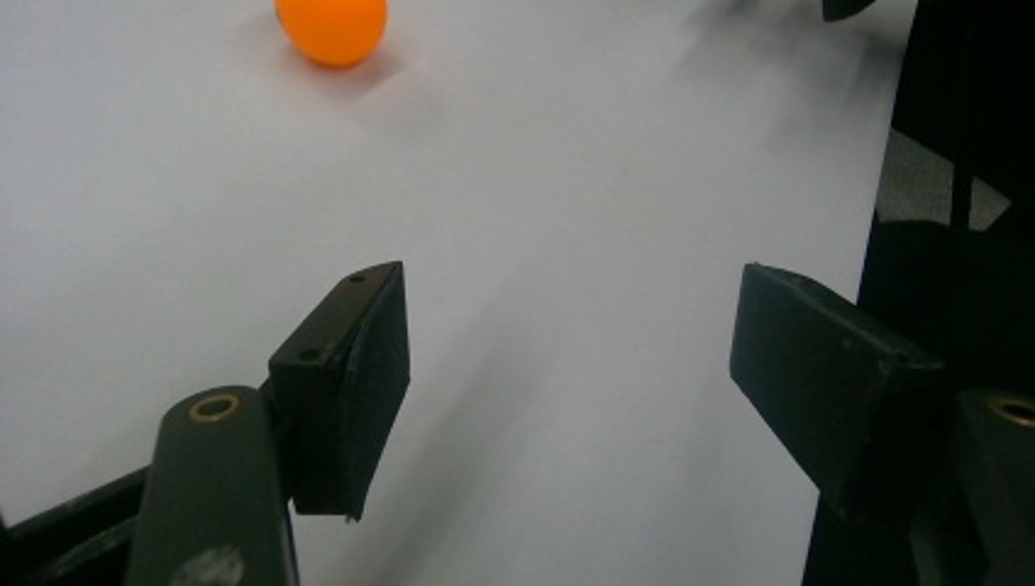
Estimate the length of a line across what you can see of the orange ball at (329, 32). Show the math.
Actual size ≈ 3.4 cm
Endpoints: (286, 32), (382, 32)
Apparent size = 382 - 286 = 96 px
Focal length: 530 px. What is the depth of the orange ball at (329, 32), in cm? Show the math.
Distance from the camera = focal length * actual size / apparent size = 530 * 3.4 / 96 = 18.8 cm
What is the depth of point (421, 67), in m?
0.223
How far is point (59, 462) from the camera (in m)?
0.124
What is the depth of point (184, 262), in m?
0.156
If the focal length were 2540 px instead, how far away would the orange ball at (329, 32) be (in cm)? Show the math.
Distance from the camera = focal length * actual size / apparent size = 2540 * 3.4 / 96 = 90.0 cm
